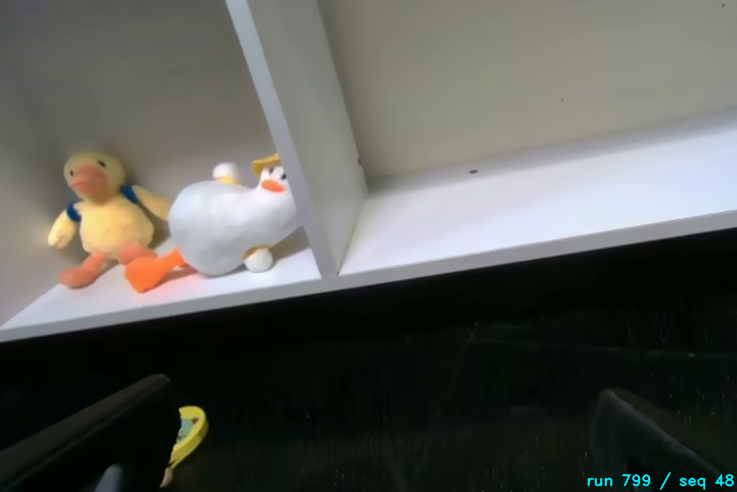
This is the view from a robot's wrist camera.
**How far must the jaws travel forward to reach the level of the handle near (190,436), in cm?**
14.4

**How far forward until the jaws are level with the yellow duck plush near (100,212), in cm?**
31.8

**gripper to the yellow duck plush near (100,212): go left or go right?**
left

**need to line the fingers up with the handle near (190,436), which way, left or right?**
left

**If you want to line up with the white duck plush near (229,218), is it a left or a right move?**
left

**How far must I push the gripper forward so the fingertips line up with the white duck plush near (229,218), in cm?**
23.6

